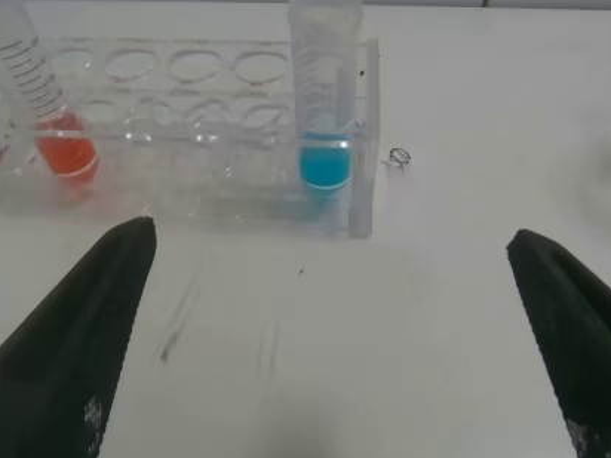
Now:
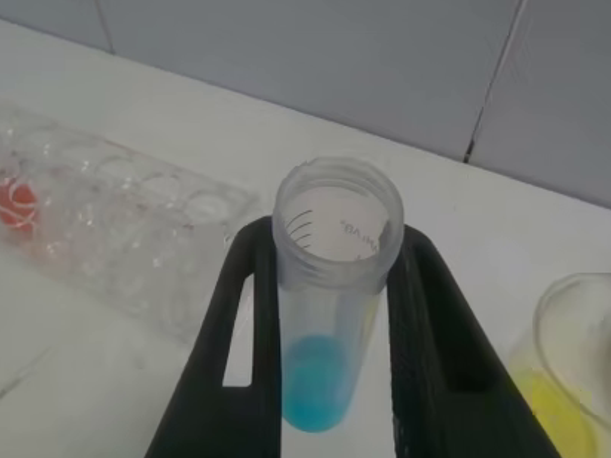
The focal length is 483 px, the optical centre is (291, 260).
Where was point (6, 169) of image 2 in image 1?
[61, 91]
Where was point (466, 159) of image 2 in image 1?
[484, 3]
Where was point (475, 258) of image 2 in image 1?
[550, 78]
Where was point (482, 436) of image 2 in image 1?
on the gripper
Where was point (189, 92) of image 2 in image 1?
[166, 13]
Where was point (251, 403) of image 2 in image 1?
on the gripper
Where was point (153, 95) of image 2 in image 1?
[127, 25]
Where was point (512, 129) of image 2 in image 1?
out of view
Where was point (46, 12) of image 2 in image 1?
out of view
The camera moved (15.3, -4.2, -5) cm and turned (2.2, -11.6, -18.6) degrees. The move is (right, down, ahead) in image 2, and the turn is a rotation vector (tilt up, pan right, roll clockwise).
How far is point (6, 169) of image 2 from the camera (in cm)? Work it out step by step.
Same point in image 1: (61, 91)
Lens distortion: small
With the camera's turn undone = (61, 91) rotated by (-2.2, 11.6, 18.6) degrees = (229, 76)
Disparity in x = 229 − 6 = 223 px
Pixels from centre = 229 − 291 = -62 px
Depth = (focal length × move right − pixels from centre × move ahead) / disparity = (483 × 15.3 − (-62) × (-5)) / 223 = (7389.9 − 310) / 223 = 7079.9 / 223 = 31.7 cm
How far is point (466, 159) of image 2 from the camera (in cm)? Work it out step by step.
Same point in image 1: (484, 3)
Lens distortion: small
With the camera's turn undone = (484, 3) rotated by (-2.2, 11.6, 18.6) degrees = (684, 94)
Disparity in x = 684 − 466 = 218 px
Pixels from centre = 684 − 291 = 393 px
Depth = (focal length × move right − pixels from centre × move ahead) / disparity = (483 × 15.3 − 393 × (-5)) / 218 = (7389.9 − (-1965)) / 218 = 9354.9 / 218 = 42.9 cm
